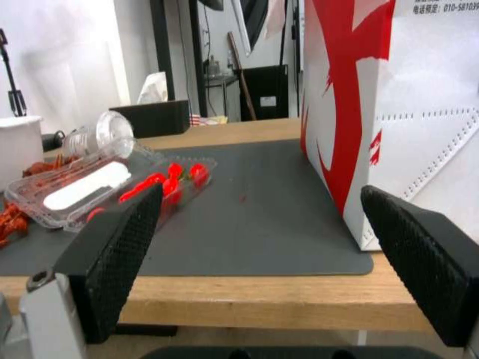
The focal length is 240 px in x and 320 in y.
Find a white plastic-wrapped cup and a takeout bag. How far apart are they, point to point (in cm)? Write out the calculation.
White plastic-wrapped cup: at (112, 126), depth: about 50.8 cm
Takeout bag: at (389, 122), depth: about 18.3 cm
Gap across the image: about 38.5 cm
Depth gap = 50.8 - 18.3 = 32.5 cm
Straight-line distance = sqrt(gap across the image^2 + depth gap^2) = sqrt(38.5^2 + 32.5^2) = 50.4 cm
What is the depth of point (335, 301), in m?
0.187
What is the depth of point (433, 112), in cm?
17.9
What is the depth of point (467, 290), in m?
0.067
